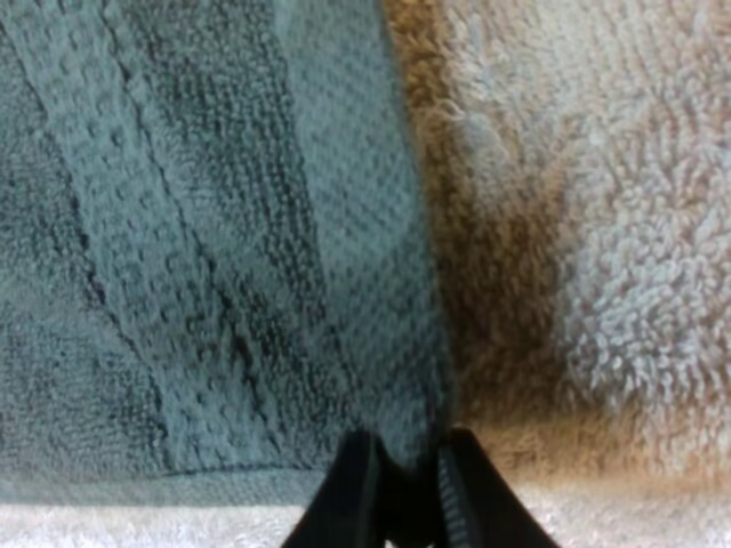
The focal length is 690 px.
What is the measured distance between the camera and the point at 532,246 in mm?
118

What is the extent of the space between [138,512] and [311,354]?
0.068m

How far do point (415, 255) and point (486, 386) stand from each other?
0.094 ft

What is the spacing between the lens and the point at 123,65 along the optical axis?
0.120m

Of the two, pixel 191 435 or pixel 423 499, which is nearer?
pixel 423 499

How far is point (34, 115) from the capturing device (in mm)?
129

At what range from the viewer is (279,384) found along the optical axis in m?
0.132

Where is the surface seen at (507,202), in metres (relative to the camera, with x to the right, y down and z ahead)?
(0.022, -0.014, 0.116)

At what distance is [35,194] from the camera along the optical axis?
134 millimetres

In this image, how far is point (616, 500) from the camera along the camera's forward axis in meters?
0.129

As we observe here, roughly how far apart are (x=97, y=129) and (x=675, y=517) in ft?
0.413

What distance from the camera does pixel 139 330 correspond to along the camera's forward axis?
0.451 ft

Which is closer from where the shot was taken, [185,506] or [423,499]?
[423,499]

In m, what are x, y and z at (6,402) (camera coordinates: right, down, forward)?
(-0.081, 0.026, 0.155)

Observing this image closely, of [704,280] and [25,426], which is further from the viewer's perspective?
[25,426]

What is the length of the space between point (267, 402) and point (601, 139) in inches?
3.01

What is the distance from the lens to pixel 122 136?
0.125 m

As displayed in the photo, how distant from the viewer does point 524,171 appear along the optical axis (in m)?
0.114

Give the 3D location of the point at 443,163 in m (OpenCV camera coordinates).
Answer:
(0.012, -0.020, 0.117)

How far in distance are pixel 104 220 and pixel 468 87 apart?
71mm
